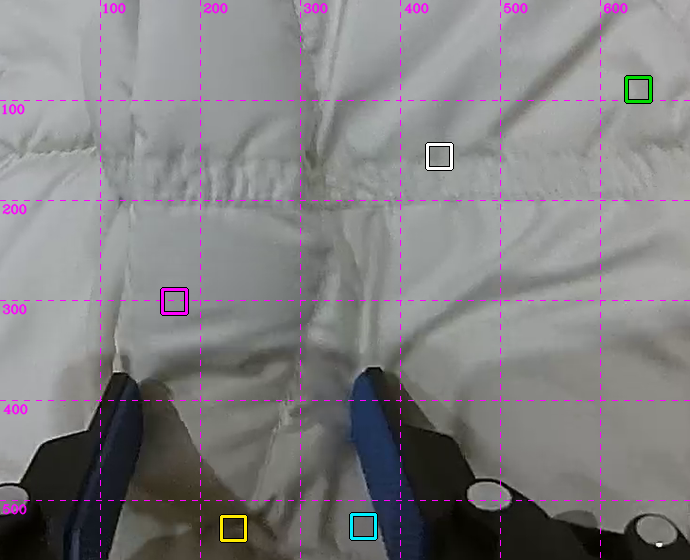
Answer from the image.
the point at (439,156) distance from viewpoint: 125 millimeters.
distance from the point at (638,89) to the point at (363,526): 115 millimeters.
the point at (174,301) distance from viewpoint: 114 millimeters.
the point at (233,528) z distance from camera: 116 millimeters.
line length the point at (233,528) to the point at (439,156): 92 millimeters.
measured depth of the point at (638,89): 120 millimeters.
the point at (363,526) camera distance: 114 millimeters.
